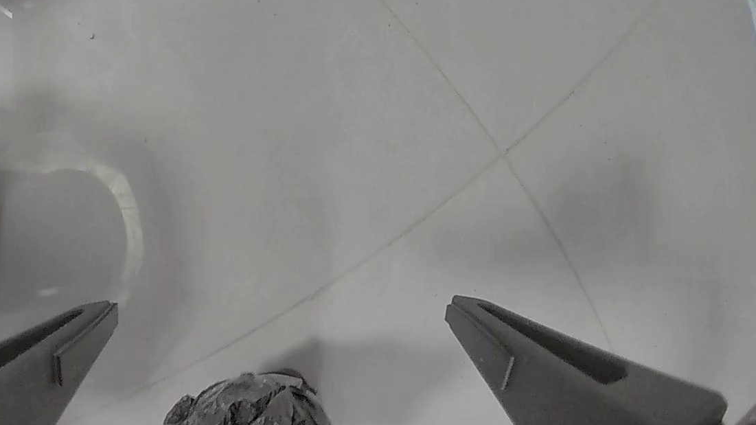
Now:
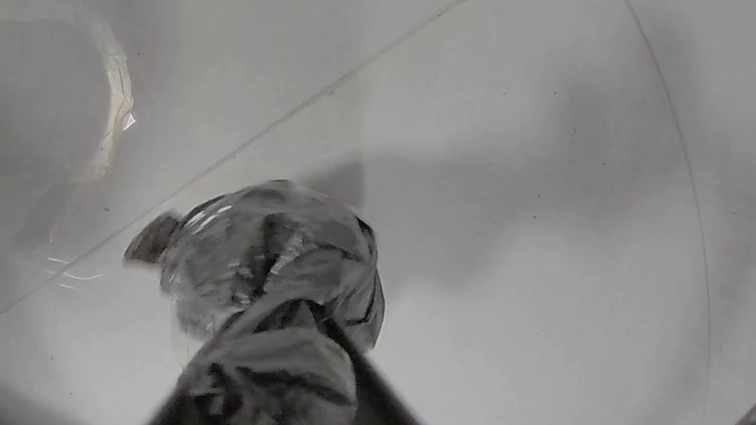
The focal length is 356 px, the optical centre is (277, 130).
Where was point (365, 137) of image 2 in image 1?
[334, 329]
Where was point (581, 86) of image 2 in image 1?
[497, 284]
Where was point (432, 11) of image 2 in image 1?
[384, 242]
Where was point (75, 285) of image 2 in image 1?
[110, 417]
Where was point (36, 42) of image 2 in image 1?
[92, 235]
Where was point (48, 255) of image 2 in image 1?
[89, 393]
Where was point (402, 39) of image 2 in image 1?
[362, 263]
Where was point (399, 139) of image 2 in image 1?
[358, 330]
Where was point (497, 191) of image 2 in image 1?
[430, 363]
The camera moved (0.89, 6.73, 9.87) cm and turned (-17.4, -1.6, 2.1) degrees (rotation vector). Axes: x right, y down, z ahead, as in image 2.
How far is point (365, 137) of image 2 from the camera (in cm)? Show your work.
Same point in image 1: (334, 329)
Lens distortion: too large to triangulate
Estimated depth ≈ 19.2 cm
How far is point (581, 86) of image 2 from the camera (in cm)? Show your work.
Same point in image 1: (497, 284)
Lens distortion: too large to triangulate
Estimated depth ≈ 17.5 cm
